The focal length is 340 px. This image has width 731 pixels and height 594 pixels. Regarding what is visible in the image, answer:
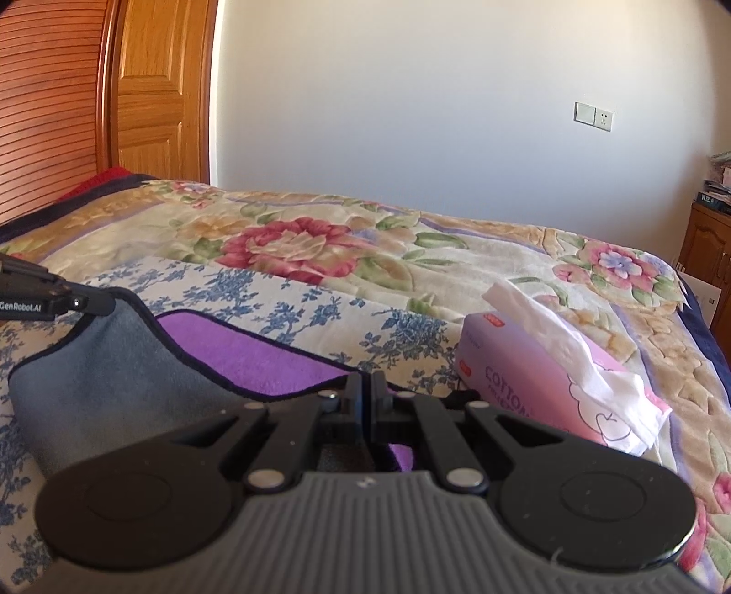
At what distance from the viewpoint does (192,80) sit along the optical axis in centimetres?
134.8

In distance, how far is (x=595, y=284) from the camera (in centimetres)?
49.4

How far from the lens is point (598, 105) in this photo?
37.77 inches

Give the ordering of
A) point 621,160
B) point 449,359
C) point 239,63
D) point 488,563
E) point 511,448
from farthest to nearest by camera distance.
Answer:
point 239,63 → point 621,160 → point 449,359 → point 511,448 → point 488,563

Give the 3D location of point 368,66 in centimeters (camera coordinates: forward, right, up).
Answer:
(123.5, 0.3, 102.2)

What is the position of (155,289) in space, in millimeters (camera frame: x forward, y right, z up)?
(353, -258, 12)

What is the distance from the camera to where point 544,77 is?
100.3 centimetres

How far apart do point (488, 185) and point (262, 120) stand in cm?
115.9

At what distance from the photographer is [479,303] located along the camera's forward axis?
0.408m

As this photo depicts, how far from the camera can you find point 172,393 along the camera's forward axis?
17.3 centimetres

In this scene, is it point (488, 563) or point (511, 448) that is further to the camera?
point (511, 448)

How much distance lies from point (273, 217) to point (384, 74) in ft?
3.320

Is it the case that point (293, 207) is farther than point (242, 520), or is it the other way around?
point (293, 207)

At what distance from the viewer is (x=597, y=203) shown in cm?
113.6

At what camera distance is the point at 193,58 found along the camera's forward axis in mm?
1286

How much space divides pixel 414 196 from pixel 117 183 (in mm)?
1159

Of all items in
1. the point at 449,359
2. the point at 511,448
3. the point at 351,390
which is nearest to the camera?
the point at 511,448

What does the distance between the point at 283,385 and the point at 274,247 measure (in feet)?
1.186

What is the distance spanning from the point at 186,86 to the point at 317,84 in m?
0.729

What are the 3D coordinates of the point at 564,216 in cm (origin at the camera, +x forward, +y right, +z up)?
(121.7, 82.7, 34.8)

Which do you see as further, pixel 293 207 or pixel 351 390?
pixel 293 207

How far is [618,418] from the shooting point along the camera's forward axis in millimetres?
133

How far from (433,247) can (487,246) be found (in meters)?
0.102
